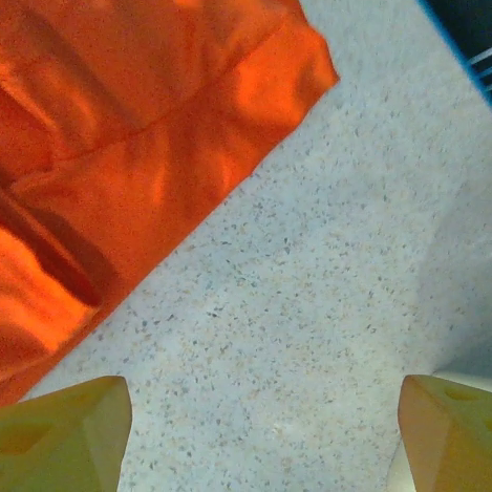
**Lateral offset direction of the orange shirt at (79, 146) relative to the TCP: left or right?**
The answer is left.

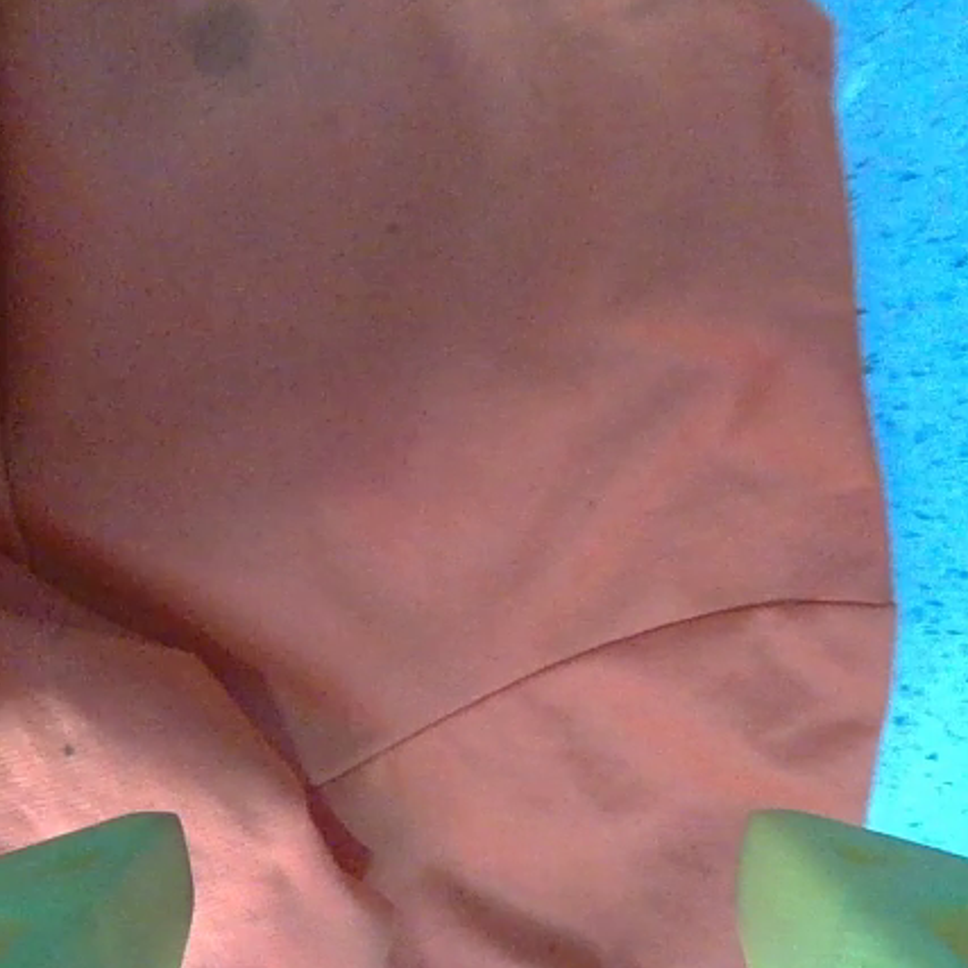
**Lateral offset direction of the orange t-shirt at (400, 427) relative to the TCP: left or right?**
The answer is left.

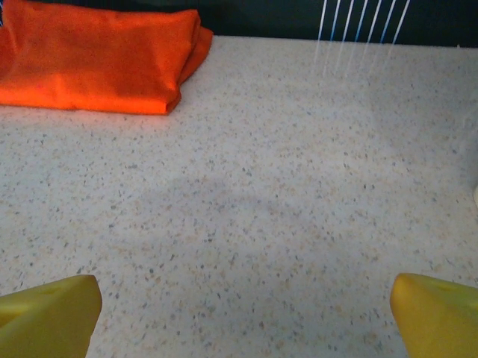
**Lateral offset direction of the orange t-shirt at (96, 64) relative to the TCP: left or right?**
The answer is left.

